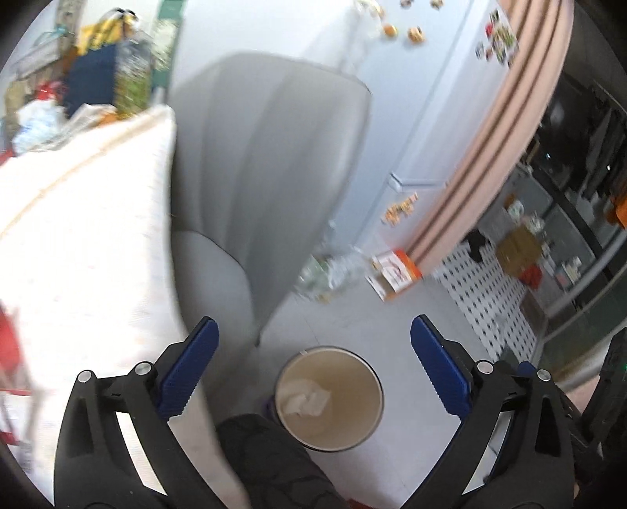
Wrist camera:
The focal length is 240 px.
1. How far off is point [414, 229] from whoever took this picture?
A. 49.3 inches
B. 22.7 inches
A.
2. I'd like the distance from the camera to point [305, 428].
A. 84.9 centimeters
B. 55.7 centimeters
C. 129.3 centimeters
B.
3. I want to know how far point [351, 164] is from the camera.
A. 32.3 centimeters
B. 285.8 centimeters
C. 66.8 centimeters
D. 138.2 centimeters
A.
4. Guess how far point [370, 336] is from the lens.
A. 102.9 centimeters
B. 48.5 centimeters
A.
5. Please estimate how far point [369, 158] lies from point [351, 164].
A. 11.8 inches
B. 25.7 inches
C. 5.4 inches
B.
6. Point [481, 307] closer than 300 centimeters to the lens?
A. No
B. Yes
B.
